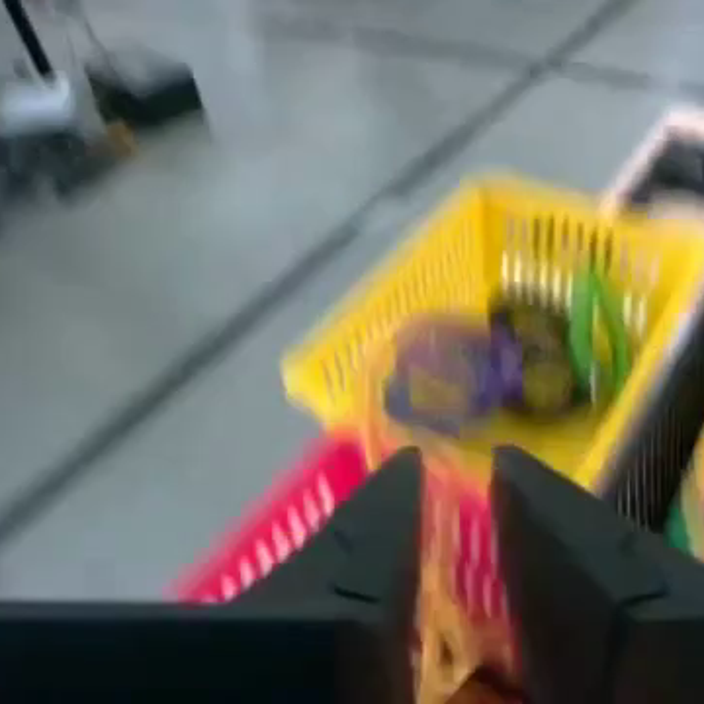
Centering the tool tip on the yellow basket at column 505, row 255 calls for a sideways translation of 4.1 centimetres to the right.
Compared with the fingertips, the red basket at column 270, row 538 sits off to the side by 5.1 centimetres to the left.
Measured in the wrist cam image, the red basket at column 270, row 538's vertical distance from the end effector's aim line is 6.5 centimetres down.
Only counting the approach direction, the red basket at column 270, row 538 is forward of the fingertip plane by 6.9 centimetres.
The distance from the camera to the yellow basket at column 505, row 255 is 31.9 centimetres.
